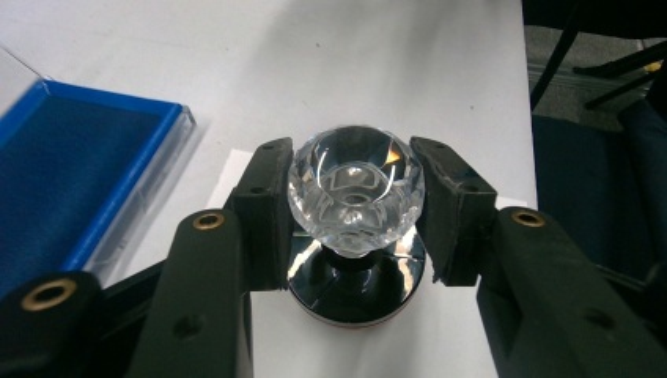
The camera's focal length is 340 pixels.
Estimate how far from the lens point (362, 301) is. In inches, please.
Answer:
4.1 inches.
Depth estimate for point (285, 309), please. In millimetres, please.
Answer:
136 millimetres.
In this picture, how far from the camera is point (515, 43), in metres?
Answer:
0.221 metres.
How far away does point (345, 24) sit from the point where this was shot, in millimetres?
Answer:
231 millimetres.
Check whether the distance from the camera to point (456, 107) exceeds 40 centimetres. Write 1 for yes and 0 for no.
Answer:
0
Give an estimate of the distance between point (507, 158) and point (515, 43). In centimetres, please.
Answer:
9.7 centimetres.
